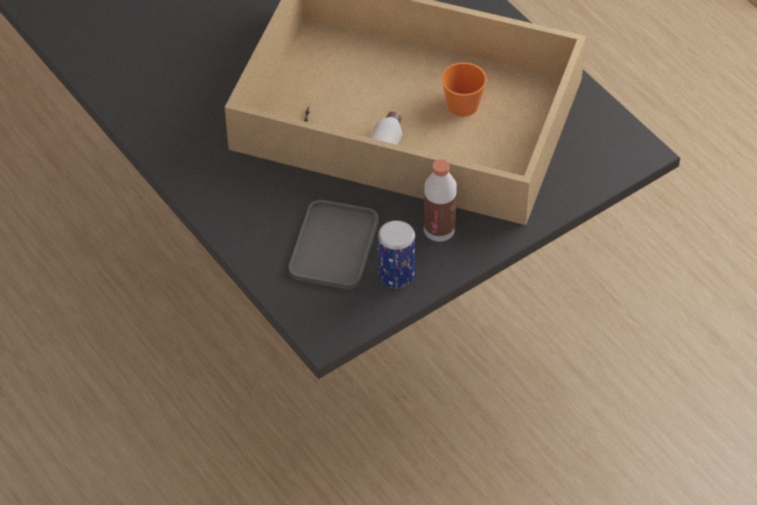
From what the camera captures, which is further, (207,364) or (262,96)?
(207,364)

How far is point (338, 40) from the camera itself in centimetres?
410.4

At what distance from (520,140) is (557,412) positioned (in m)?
0.657

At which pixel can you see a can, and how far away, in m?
(396, 254), 3.625 m

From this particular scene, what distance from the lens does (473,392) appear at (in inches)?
169.26

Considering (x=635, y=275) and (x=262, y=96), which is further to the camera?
(x=635, y=275)

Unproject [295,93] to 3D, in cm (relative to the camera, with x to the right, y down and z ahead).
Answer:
(-16.5, -31.6, 401.2)

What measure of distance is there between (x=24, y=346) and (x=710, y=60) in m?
1.791

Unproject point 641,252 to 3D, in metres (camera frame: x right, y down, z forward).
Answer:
(0.590, 0.001, 4.535)

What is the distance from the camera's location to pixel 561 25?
4.988m

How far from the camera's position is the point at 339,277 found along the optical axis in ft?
12.206

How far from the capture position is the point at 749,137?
15.588 ft

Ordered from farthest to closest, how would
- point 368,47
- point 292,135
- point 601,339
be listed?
point 601,339 → point 368,47 → point 292,135

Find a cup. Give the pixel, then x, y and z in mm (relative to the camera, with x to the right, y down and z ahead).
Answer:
(464, 87), at (169, -325, 3995)

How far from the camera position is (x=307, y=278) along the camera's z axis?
12.168 ft

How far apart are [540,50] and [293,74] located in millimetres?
494

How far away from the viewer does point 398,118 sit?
3.917m

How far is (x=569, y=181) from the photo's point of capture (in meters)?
3.868

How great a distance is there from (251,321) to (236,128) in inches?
26.69
